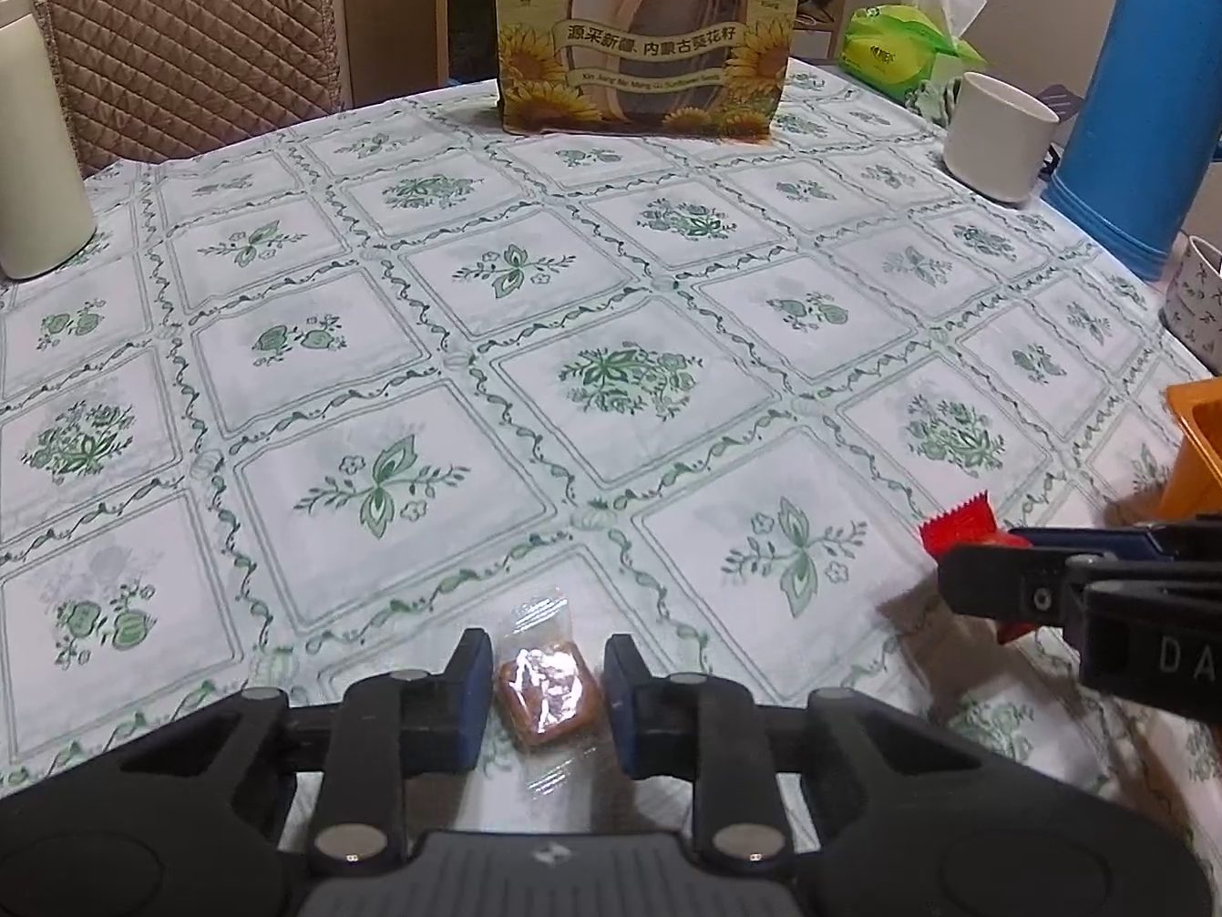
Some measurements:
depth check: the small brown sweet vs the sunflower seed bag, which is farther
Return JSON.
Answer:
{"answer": "sunflower seed bag"}
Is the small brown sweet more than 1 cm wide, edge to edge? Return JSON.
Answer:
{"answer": true}
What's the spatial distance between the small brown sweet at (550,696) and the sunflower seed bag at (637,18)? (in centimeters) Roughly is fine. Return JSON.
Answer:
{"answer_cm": 37}
